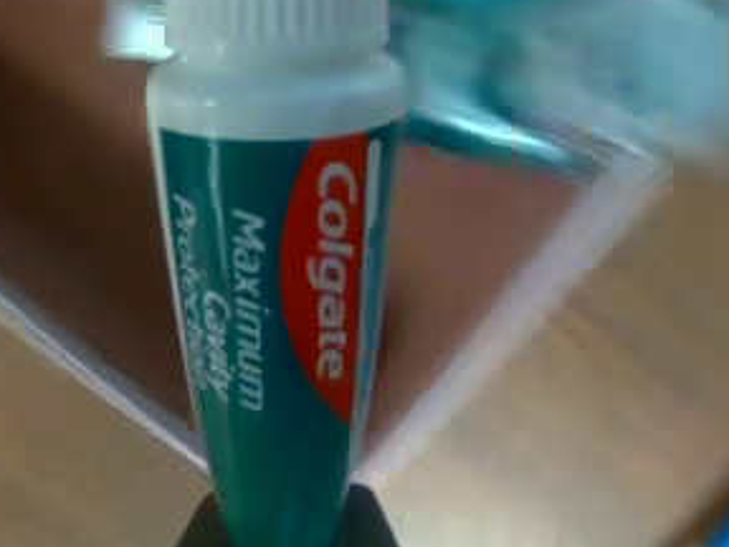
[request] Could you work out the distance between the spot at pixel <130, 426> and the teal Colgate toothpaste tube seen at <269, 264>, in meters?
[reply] 0.275
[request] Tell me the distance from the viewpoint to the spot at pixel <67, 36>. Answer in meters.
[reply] 0.288
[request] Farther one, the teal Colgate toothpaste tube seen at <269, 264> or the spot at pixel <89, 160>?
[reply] spot at pixel <89, 160>
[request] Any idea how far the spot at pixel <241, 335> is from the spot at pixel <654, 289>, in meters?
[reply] 0.279
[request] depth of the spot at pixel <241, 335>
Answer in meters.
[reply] 0.071
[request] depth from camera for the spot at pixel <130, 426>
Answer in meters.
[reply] 0.322
